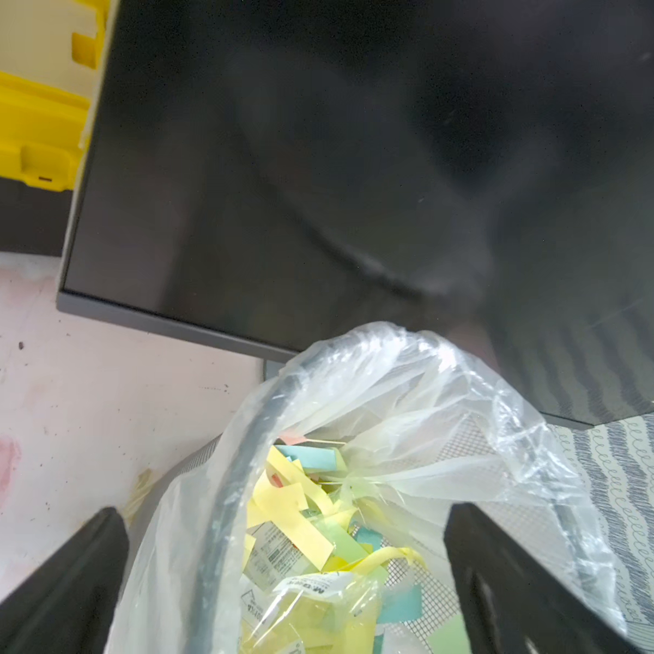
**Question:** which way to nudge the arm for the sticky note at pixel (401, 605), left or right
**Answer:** From what I can see, right.

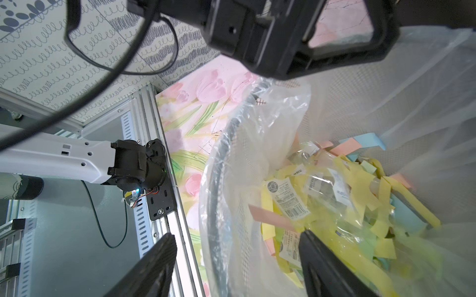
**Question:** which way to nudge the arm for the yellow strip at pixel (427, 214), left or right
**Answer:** From what I can see, right.

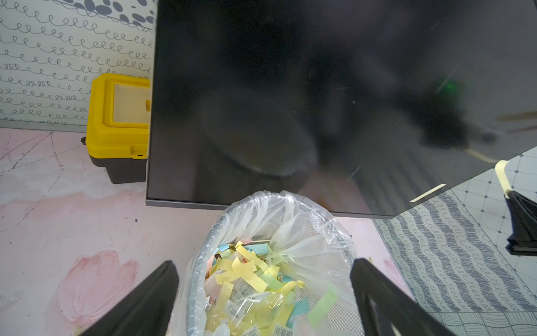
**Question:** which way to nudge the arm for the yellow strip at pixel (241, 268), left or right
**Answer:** From what I can see, left.

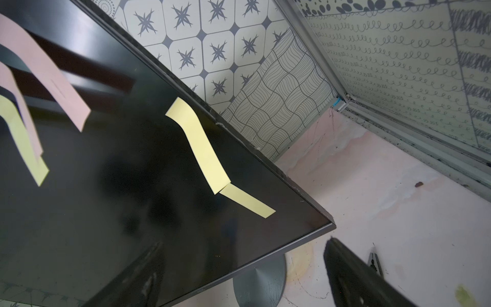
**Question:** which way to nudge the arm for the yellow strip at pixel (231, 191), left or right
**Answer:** From what I can see, left.

